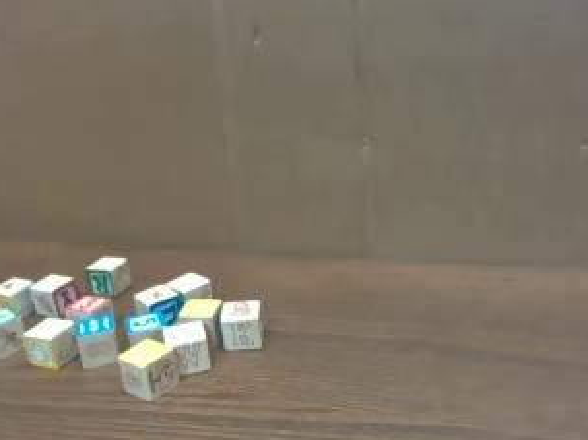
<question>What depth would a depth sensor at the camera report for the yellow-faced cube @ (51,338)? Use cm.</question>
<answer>50.2 centimetres.</answer>
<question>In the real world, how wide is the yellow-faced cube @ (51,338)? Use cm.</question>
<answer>4.1 centimetres.</answer>
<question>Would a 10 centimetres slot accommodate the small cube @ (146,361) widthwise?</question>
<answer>Yep.</answer>
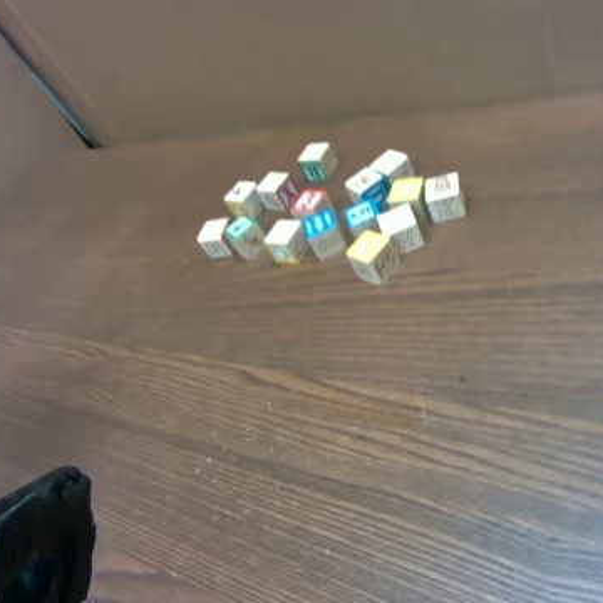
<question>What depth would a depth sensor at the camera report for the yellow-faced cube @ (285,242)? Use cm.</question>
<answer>51.5 centimetres.</answer>
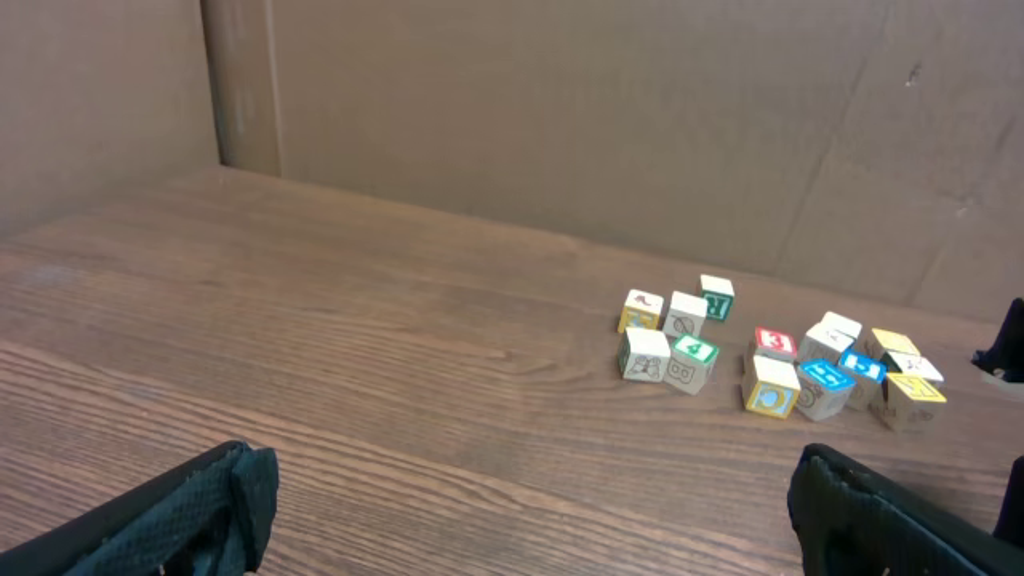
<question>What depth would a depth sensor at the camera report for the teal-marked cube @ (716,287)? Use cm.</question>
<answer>48.8 centimetres.</answer>
